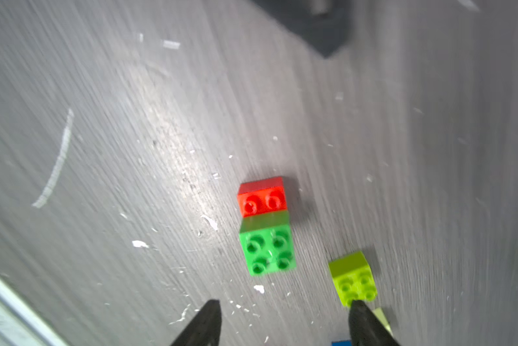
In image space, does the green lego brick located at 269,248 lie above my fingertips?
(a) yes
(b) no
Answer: (a)
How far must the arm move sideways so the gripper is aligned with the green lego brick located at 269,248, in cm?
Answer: 1.5 cm to the left.
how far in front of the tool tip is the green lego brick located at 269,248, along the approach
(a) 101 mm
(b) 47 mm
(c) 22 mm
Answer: (b)
